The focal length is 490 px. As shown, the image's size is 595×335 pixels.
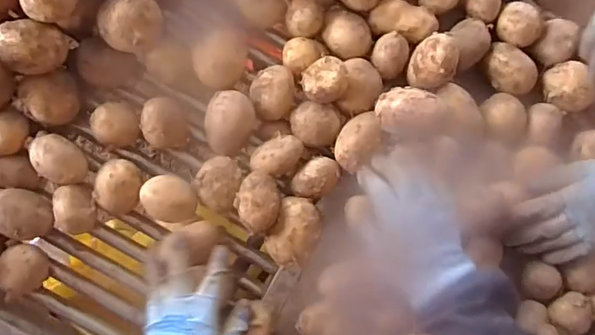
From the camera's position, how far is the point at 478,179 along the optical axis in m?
0.616

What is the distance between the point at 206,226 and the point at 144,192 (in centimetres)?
7.7

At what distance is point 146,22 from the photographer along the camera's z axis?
517 millimetres

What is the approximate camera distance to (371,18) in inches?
24.46

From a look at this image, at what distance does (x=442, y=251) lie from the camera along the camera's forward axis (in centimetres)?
45.8

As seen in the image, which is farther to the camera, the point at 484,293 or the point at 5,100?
the point at 5,100

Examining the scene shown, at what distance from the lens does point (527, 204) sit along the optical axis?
58.8 cm

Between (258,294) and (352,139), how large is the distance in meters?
0.211

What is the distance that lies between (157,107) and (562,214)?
479mm

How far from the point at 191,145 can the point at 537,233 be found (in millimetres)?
421

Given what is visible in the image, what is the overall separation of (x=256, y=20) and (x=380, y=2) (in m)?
0.152

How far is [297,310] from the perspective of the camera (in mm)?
574

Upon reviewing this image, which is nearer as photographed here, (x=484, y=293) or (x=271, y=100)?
(x=484, y=293)

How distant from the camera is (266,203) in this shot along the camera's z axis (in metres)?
0.521

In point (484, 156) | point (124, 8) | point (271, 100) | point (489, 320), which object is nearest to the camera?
point (489, 320)

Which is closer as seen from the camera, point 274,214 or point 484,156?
point 274,214

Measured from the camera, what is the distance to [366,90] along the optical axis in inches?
23.31

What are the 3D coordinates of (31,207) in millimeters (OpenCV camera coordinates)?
(-281, 42, 508)

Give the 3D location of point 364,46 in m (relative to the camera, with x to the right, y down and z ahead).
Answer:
(0.079, -0.144, 0.604)

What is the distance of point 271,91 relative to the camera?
563mm

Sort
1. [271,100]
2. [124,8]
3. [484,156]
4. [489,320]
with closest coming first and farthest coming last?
[489,320]
[124,8]
[271,100]
[484,156]

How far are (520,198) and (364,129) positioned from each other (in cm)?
20.2

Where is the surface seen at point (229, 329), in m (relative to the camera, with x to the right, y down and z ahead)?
(-0.071, 0.166, 0.497)
